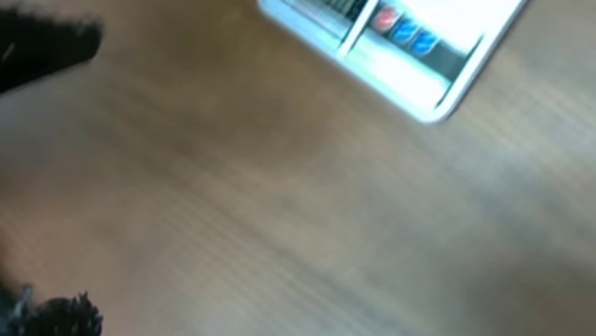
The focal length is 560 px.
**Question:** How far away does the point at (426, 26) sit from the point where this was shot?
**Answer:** About 323 millimetres

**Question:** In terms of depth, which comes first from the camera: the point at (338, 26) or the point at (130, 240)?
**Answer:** The point at (338, 26)

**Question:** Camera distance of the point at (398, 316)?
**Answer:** About 349 millimetres

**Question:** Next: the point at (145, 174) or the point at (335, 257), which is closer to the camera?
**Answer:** The point at (335, 257)

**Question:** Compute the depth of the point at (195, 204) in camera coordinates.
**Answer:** About 416 millimetres

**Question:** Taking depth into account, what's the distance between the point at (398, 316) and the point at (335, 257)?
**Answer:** About 55 millimetres

